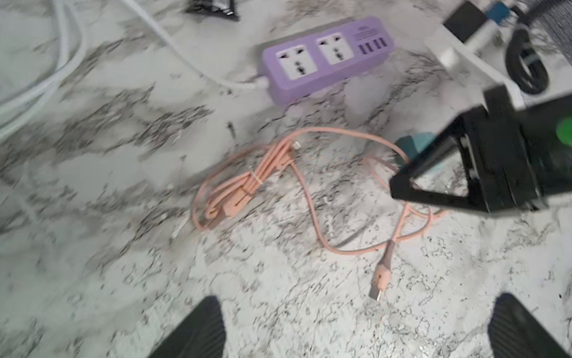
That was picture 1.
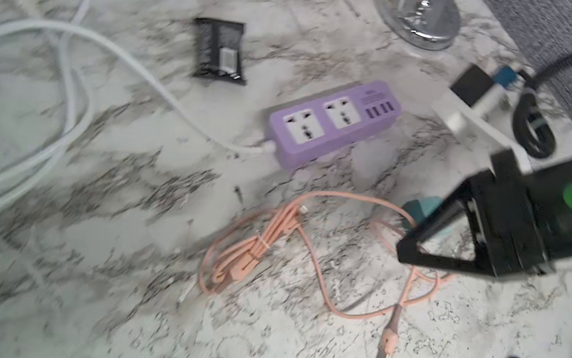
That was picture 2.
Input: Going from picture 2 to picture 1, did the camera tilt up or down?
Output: down
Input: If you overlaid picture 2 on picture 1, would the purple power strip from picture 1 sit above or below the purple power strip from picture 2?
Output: above
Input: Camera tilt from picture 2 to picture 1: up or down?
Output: down
